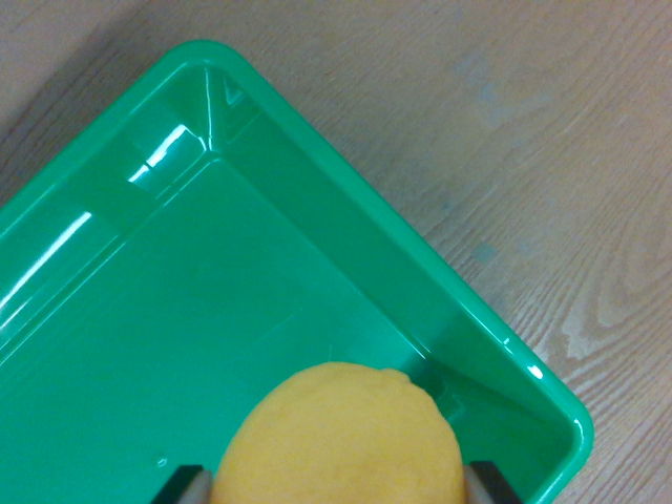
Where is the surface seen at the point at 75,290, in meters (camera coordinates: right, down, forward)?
(-0.170, 0.020, 0.415)

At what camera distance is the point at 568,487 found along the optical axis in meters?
0.479

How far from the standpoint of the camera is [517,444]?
377 millimetres

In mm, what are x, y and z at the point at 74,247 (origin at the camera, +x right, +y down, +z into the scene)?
(-152, -7, 369)

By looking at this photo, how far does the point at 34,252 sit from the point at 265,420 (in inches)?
9.61

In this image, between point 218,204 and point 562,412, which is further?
point 218,204

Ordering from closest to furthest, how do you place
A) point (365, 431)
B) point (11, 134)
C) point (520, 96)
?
point (365, 431) → point (11, 134) → point (520, 96)

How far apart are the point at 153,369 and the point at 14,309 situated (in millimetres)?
92

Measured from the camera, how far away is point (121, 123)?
0.290 metres

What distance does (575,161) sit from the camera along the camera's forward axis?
47.0 centimetres

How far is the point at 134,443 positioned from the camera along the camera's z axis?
1.390 feet

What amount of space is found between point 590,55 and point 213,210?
0.293 meters

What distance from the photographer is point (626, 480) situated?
489 mm

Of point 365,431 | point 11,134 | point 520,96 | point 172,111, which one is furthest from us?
point 520,96

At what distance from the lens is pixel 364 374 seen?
0.136m

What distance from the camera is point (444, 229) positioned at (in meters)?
0.455

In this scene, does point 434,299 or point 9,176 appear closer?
point 434,299

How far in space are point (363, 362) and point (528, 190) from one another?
171 millimetres

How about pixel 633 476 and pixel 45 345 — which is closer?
pixel 45 345

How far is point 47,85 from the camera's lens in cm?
41.0

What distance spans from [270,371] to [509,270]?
18.5 centimetres

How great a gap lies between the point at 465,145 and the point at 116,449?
314 mm

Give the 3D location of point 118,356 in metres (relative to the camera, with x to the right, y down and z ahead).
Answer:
(-0.145, 0.063, 0.421)
